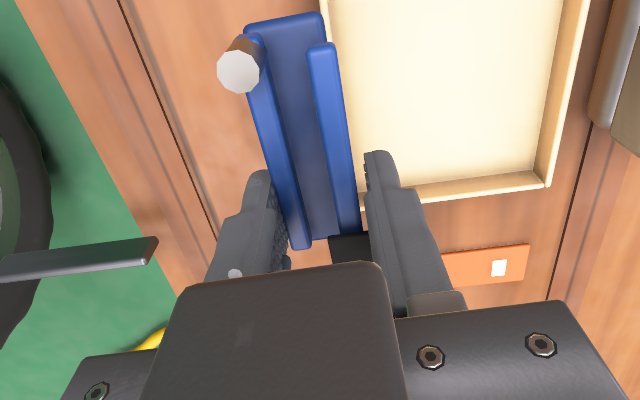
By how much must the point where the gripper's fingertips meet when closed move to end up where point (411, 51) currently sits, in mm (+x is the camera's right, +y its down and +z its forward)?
(50, -79, 57)

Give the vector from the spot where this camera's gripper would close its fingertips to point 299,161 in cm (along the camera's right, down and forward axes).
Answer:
(-0.9, -1.0, -1.4)

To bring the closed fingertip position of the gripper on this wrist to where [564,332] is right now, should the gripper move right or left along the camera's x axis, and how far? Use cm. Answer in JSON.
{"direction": "right", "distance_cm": 3.9}

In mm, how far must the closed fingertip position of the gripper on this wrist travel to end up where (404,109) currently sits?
105

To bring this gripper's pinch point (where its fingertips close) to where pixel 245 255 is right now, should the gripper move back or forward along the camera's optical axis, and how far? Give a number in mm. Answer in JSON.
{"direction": "back", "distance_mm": 47}

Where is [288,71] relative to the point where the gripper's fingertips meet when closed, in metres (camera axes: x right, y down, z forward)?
(-0.012, -0.037, -0.033)

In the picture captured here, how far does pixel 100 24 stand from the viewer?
20.8 centimetres

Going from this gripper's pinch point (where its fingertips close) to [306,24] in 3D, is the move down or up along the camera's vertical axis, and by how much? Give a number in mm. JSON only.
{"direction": "up", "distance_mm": 49}

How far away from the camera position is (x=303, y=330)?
48 millimetres

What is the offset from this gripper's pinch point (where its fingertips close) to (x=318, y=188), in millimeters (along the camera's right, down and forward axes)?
(-2, 0, -7)

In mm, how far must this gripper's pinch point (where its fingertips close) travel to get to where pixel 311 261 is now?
164

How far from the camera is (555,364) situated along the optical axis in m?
0.060

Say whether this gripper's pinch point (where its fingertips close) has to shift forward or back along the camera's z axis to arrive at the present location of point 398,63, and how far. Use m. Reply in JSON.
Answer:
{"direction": "forward", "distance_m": 0.061}

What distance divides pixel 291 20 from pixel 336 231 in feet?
0.275

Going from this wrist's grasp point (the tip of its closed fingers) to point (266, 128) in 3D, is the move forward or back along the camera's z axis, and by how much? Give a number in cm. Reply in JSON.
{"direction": "back", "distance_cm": 2.9}

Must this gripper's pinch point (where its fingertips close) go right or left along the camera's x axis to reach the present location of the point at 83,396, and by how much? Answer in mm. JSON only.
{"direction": "left", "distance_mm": 46}

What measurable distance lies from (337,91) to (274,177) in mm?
42

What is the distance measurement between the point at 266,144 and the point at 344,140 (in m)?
0.028

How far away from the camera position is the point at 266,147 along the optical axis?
13.3 cm

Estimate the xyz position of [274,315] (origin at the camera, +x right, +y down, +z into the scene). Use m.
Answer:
(-0.006, 0.015, 0.050)
